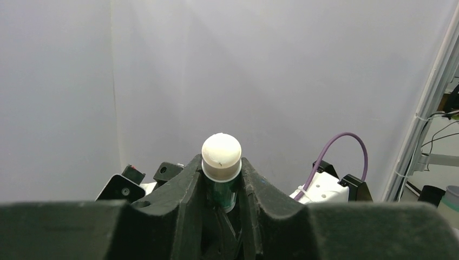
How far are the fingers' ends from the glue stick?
4.2 cm
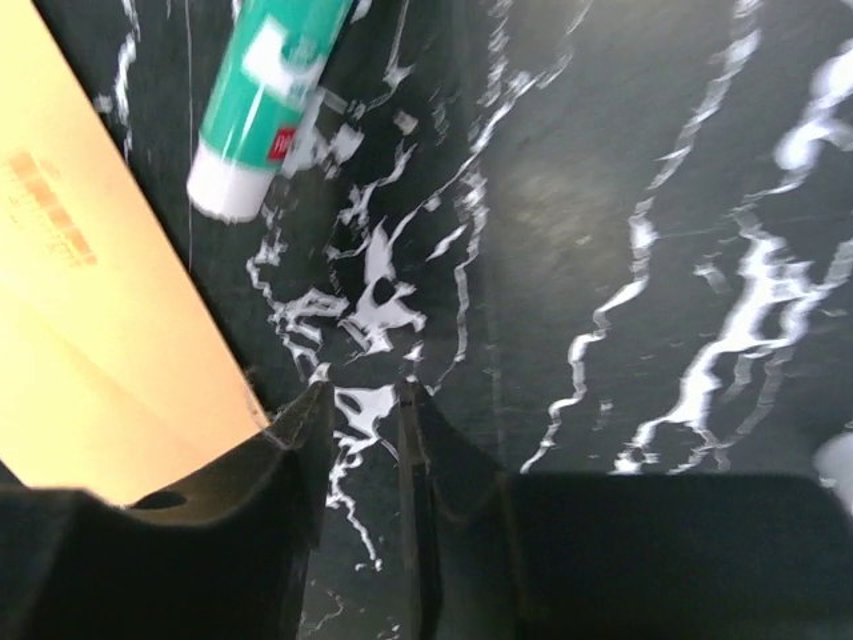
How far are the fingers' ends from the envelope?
11.0 cm
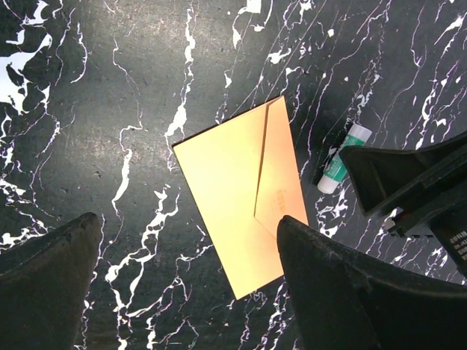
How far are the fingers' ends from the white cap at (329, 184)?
23.8 cm
